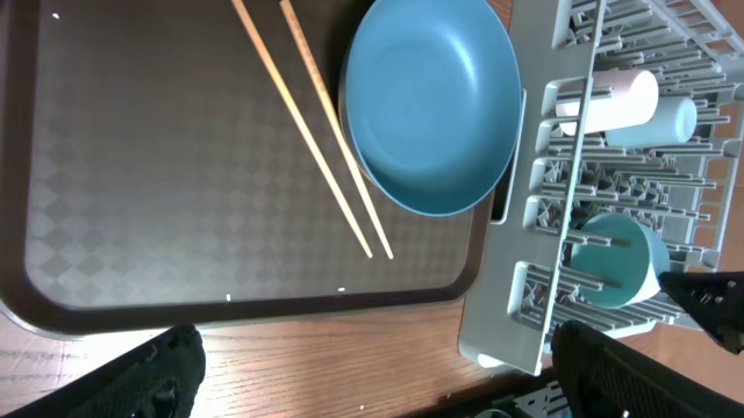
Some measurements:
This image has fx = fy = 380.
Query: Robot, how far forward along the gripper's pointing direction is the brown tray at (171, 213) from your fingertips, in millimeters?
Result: 168 mm
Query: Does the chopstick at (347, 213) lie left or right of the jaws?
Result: Left
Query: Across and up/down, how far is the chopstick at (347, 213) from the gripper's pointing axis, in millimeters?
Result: Left: 25 mm and down: 82 mm
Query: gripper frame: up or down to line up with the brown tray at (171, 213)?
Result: Down
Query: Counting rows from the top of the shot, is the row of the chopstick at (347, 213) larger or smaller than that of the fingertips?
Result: Smaller
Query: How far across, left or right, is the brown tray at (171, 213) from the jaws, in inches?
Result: Left: 5.7 in
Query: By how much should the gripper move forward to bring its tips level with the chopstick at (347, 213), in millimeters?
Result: 237 mm
